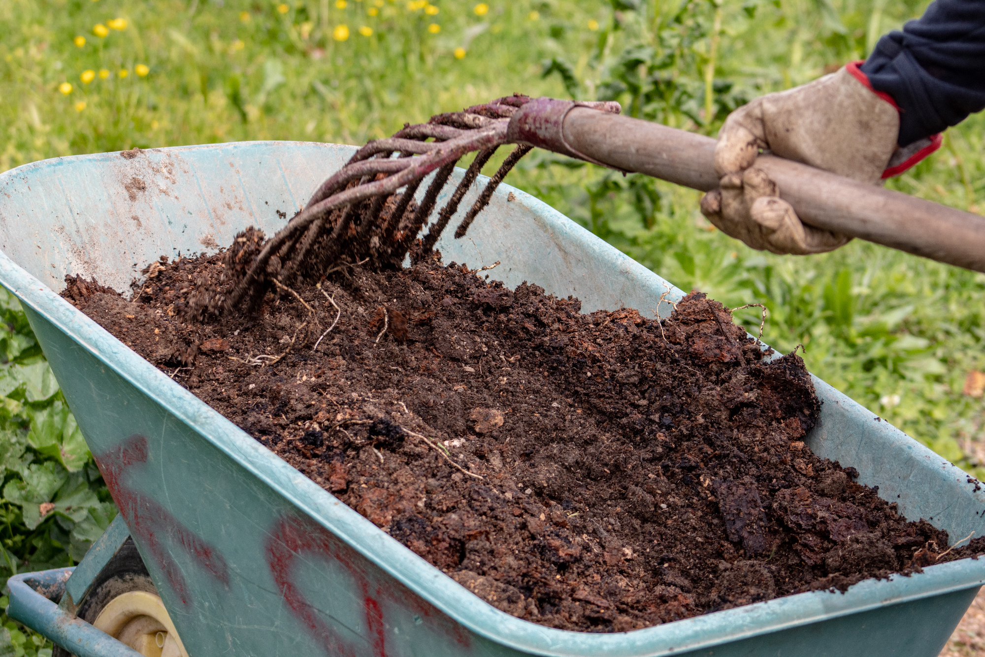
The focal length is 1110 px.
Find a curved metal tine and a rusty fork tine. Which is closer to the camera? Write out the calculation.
Curved metal tine: pixel (367, 191), depth ≈ 74.9 cm
Rusty fork tine: pixel (456, 199), depth ≈ 92.0 cm
Depths: 74.9 < 92.0
Answer: curved metal tine
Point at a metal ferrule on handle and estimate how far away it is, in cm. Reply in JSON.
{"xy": [551, 123], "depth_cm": 73.0}
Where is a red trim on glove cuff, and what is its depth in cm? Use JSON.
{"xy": [891, 102], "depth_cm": 64.5}
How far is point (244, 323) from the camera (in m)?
0.902
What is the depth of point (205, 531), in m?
0.718
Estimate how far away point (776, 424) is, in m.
0.814
